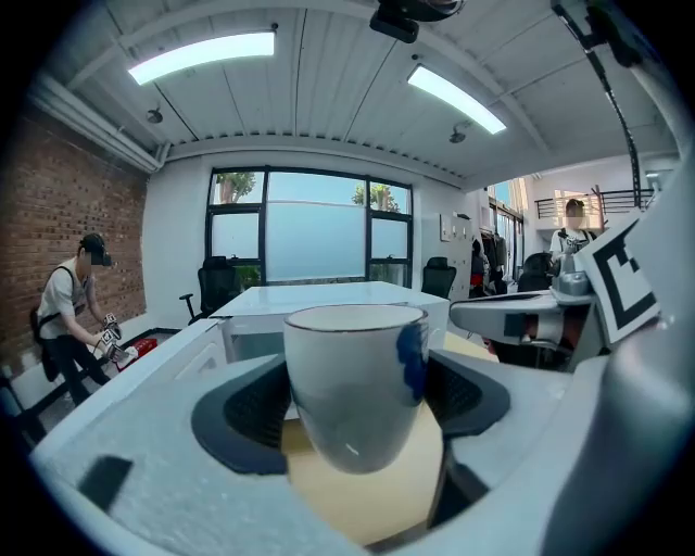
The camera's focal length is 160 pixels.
From the camera's viewpoint, the closer of pixel x=307, y=196 and the cup seen at x=357, y=380 is the cup seen at x=357, y=380.
Relative to the camera, pixel x=330, y=238 sits at a depth of 249 centimeters.
Measured from the camera, pixel x=420, y=140 is 186 centimeters away.
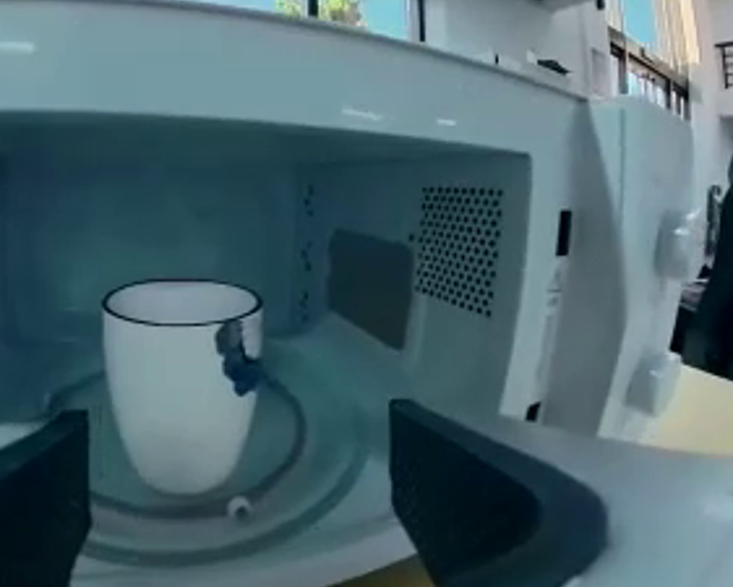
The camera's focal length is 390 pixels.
From the camera's viewpoint, the closer of pixel x=512, y=181 and the white cup seen at x=183, y=384 is the white cup seen at x=183, y=384.
Relative to the camera, pixel x=530, y=379 sits at a depth of 21 centimeters.
Measured from the camera, pixel x=225, y=523 is 16 centimeters away.
